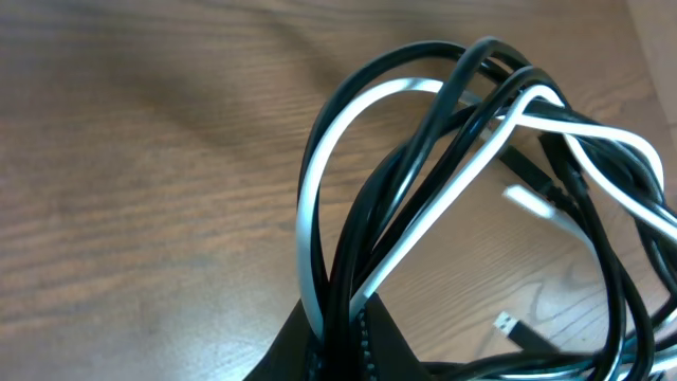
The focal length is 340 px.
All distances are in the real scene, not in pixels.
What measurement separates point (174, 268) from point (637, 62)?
2.976ft

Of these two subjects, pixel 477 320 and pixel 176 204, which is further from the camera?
pixel 477 320

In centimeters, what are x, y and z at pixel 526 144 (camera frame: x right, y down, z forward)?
(26.5, -6.6, 48.9)

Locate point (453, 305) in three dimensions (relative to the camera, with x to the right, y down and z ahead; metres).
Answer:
(0.127, 0.129, 0.387)

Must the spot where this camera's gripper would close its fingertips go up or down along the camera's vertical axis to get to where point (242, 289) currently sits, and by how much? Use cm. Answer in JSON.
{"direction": "down", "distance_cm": 4.9}

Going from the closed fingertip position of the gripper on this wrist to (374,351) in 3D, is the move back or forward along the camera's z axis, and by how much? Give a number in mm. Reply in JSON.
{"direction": "back", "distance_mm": 32}

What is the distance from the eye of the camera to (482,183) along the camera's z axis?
436mm

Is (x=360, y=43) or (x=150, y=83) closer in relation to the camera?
(x=150, y=83)

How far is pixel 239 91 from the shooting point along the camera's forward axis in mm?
313

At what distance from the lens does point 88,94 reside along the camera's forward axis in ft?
0.85

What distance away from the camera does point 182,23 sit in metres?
0.30

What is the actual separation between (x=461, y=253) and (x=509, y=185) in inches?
5.04

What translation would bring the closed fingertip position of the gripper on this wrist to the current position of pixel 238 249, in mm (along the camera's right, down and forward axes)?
(-86, 16, 197)

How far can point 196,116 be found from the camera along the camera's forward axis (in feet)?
0.96

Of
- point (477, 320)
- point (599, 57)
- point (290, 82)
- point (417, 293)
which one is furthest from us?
point (599, 57)

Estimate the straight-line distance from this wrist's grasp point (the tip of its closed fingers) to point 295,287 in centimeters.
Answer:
22.4

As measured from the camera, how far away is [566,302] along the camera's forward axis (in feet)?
1.57

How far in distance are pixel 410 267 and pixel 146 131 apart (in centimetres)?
28.1

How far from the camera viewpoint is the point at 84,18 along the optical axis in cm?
26.6

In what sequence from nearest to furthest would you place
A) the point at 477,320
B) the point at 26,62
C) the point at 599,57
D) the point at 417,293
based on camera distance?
1. the point at 26,62
2. the point at 417,293
3. the point at 477,320
4. the point at 599,57

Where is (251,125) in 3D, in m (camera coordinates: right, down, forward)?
(-0.082, -0.060, 0.313)

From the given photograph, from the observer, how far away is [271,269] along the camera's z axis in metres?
0.30

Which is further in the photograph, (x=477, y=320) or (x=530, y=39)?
(x=530, y=39)

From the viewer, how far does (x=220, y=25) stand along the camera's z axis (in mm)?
314

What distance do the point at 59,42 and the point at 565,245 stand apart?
2.032 ft

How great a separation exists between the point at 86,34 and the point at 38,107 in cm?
6.8

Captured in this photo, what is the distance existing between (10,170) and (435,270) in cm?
37.8
